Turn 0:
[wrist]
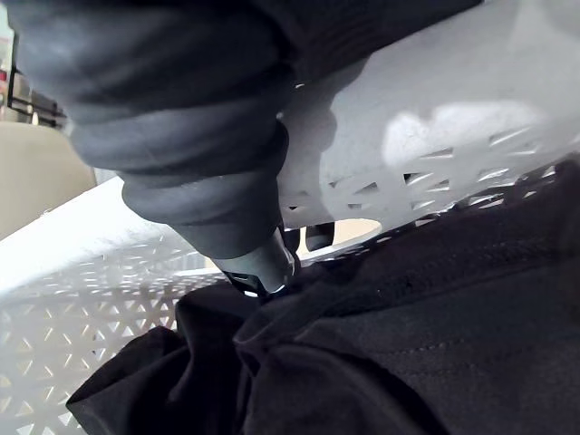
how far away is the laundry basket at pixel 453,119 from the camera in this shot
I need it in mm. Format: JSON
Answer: {"result_mm": 64}
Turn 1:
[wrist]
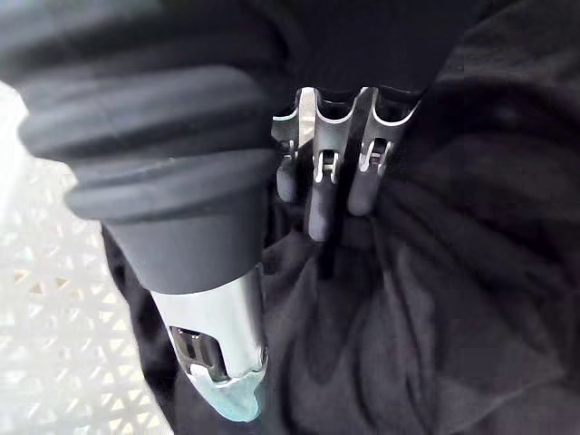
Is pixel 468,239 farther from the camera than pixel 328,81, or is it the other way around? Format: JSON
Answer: {"result": "pixel 468,239"}
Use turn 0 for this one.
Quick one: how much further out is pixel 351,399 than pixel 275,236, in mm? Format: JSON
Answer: {"result_mm": 24}
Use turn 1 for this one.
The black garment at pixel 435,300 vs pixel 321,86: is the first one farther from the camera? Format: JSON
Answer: {"result": true}
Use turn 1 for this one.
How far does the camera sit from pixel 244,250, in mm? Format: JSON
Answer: {"result_mm": 58}
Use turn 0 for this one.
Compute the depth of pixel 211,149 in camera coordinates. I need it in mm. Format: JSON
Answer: {"result_mm": 49}
